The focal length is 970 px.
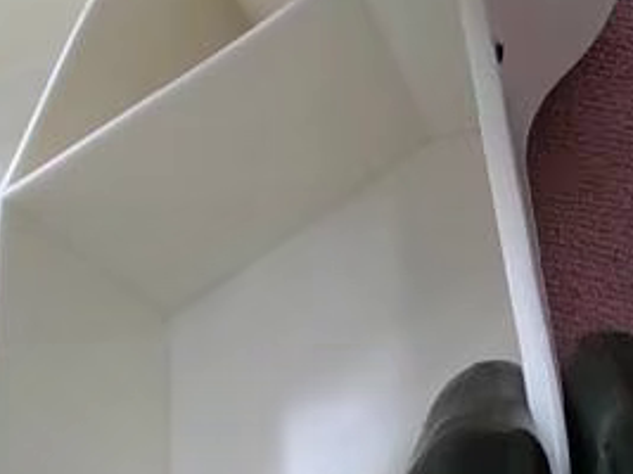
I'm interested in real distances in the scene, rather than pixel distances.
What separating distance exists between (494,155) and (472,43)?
17 millimetres

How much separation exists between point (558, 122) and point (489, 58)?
0.030m

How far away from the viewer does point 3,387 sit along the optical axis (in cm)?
12.6

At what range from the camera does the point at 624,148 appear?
0.451 ft

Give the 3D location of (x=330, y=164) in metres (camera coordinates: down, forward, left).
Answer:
(-0.011, 0.150, -0.003)

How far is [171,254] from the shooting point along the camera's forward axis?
0.152 m

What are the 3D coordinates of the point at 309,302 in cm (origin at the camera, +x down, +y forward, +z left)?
(1.0, 14.9, 0.1)

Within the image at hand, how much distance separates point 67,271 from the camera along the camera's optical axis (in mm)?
144

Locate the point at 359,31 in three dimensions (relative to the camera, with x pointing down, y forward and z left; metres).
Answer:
(-0.028, 0.135, -0.006)

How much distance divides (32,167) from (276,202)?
3.4 cm

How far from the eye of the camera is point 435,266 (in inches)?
5.60

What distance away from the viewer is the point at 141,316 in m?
0.155

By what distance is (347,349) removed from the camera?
0.468ft

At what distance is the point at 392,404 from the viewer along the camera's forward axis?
0.440 ft

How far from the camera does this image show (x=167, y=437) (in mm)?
149
